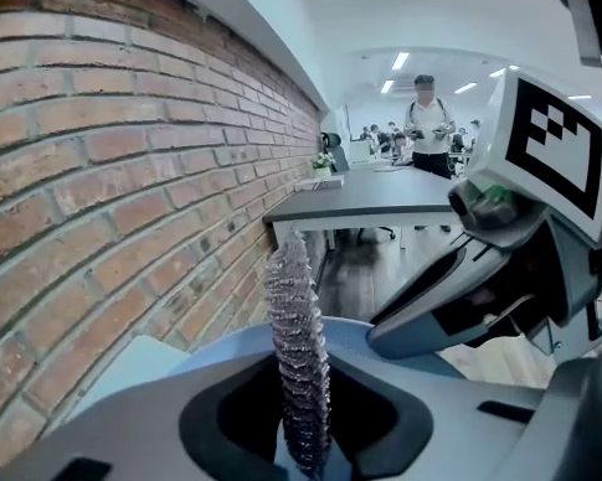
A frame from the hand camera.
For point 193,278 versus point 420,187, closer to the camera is point 193,278.
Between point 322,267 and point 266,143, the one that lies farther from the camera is point 322,267.
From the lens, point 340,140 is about 1945mm away.
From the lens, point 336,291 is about 1338mm away.
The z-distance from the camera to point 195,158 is 378mm.
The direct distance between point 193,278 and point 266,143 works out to 599mm.
